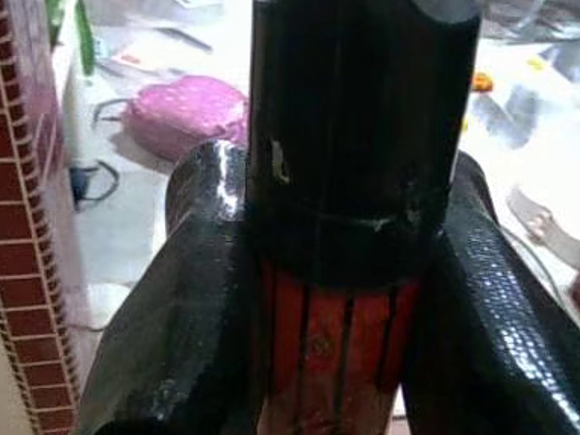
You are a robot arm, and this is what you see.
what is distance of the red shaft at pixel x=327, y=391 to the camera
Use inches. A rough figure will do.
It's roughly 3 in from the lens.
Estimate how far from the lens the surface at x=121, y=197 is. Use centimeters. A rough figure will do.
It's about 121 cm away.
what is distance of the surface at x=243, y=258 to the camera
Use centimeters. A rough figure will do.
About 7 cm.
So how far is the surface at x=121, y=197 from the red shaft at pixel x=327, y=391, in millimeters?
Just about 1180 mm.
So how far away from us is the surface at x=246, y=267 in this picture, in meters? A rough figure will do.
I'd say 0.07 m.
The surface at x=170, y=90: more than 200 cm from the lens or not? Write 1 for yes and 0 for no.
0
